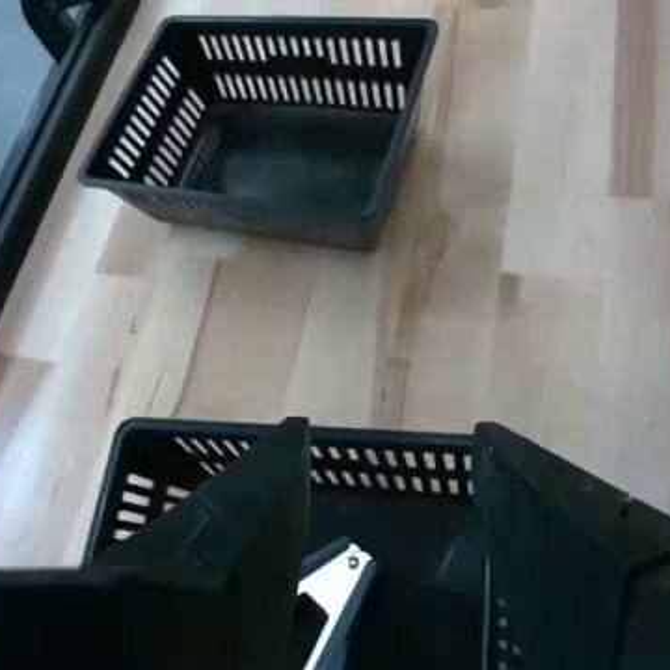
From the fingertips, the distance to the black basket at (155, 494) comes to 0.162 meters.
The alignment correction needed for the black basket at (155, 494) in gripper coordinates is 0.084 meters left and 0.086 meters down.
